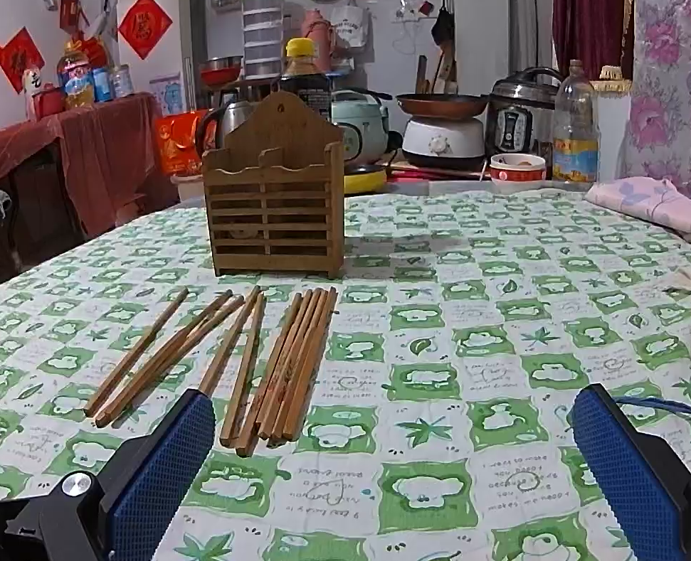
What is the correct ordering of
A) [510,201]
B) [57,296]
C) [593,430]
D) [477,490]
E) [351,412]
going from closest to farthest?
[593,430], [477,490], [351,412], [57,296], [510,201]

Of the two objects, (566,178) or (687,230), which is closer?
(687,230)

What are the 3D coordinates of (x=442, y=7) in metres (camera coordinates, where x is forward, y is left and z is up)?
(2.196, -0.536, 1.627)

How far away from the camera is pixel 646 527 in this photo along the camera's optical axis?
2.29 inches

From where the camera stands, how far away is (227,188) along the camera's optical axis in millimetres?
453

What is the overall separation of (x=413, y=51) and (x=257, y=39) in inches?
36.79

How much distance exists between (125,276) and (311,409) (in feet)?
1.162

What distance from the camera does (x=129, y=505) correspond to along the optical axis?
68 millimetres

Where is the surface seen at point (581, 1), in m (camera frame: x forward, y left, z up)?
(0.918, -0.645, 0.792)

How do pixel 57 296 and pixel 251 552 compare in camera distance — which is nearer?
pixel 251 552

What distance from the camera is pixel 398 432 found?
23.2cm

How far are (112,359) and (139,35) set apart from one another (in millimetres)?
2747

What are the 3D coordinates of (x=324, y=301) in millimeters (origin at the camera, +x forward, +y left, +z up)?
(402, 19, -19)

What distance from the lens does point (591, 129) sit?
795 mm

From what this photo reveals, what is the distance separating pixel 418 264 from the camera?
483 millimetres

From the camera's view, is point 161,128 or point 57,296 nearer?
point 57,296

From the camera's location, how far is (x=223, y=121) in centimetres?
124.6

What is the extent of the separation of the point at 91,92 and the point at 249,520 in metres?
2.166

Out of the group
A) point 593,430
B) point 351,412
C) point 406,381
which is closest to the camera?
point 593,430

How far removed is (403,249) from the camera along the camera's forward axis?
20.98 inches

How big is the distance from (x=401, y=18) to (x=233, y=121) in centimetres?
166.2

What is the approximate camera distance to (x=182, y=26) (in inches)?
87.41

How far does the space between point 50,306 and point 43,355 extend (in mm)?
128
